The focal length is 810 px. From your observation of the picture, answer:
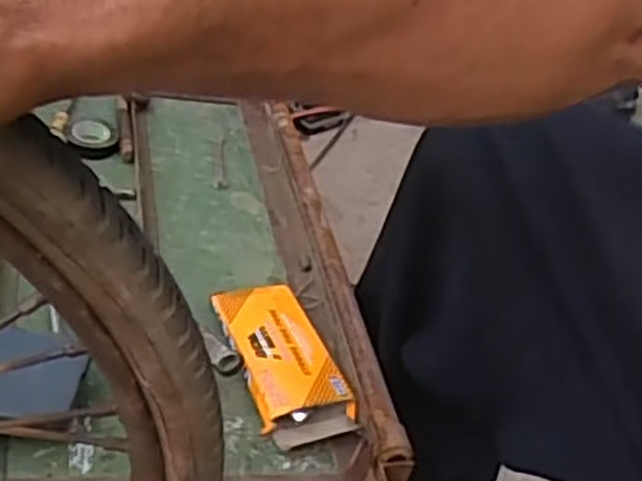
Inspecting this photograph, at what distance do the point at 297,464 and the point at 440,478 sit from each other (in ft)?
0.676

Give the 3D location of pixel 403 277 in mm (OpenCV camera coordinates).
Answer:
(65, 30, 656)

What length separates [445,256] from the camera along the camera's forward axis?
0.598 meters

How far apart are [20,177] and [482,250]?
1.214 ft

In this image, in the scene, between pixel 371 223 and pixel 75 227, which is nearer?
pixel 75 227

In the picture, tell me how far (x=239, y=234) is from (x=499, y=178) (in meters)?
0.335

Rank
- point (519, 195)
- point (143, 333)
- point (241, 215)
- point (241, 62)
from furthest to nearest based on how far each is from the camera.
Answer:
1. point (241, 215)
2. point (519, 195)
3. point (143, 333)
4. point (241, 62)

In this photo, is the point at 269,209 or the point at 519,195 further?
the point at 269,209

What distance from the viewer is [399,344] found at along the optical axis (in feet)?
2.211

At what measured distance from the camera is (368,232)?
127.7 centimetres

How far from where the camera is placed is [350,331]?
69.4 cm

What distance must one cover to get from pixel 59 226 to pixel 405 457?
1.330 feet

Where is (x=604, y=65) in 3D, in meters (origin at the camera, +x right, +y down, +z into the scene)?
(0.115, -0.071, 0.340)

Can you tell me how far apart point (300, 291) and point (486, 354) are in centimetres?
22.3

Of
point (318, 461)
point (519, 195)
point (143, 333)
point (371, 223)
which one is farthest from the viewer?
point (371, 223)

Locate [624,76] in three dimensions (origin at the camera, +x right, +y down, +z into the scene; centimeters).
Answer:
(12.6, -6.8, 34.8)

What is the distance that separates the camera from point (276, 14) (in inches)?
10.72

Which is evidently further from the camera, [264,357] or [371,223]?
[371,223]

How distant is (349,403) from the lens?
64.0cm

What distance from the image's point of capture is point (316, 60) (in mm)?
292

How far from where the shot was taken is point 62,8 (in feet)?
0.758

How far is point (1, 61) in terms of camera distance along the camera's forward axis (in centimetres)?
22.0

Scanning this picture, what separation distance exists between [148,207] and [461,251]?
0.348 metres
